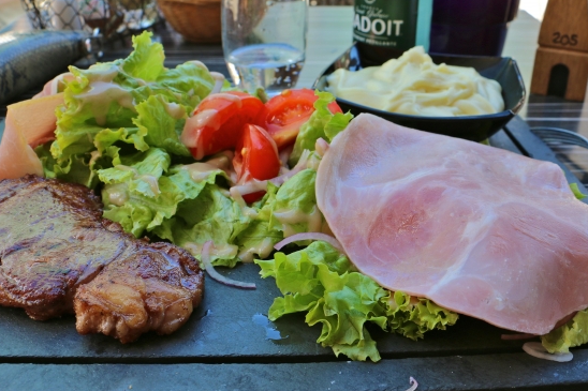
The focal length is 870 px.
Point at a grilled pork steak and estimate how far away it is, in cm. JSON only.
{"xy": [63, 261], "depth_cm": 42.2}
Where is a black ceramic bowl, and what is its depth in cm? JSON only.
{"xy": [456, 122], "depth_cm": 51.9}
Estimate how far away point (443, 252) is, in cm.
41.1
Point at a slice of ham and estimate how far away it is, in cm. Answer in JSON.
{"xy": [464, 224], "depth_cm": 41.4}
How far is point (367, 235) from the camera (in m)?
0.431
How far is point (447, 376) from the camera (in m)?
0.380
